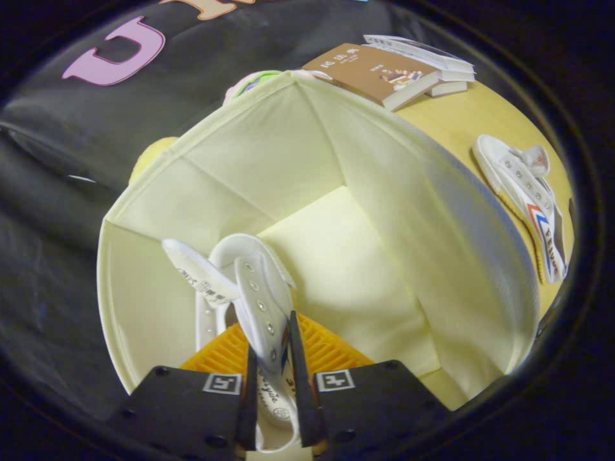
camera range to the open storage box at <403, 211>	0.117 m.
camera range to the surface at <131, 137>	0.442 m.
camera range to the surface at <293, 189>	0.199 m.
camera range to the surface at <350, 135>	0.113 m.
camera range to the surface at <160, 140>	0.295 m.
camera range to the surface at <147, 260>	0.150 m.
